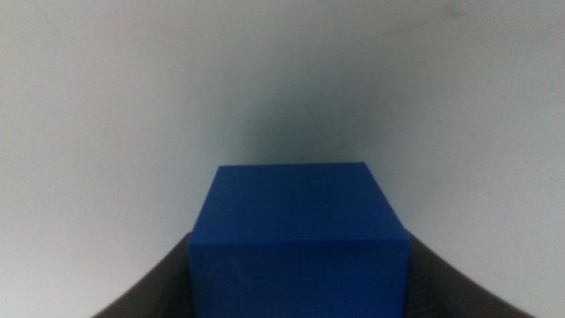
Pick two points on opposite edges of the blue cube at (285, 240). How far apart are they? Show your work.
Physical size ≈ 5.1 cm
Endpoints: (188, 240), (409, 240)
Apparent size = 409 − 188 = 221 px
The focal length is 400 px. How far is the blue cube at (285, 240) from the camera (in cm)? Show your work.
Depth = focal length × physical size / apparent size = 400 × 5.1 / 221 = 9.2 cm
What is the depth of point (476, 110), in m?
0.147
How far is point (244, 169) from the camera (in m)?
0.136
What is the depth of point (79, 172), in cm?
15.7
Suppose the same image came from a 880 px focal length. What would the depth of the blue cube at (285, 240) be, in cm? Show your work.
Depth = focal length × physical size / apparent size = 880 × 5.1 / 221 = 20.3 cm
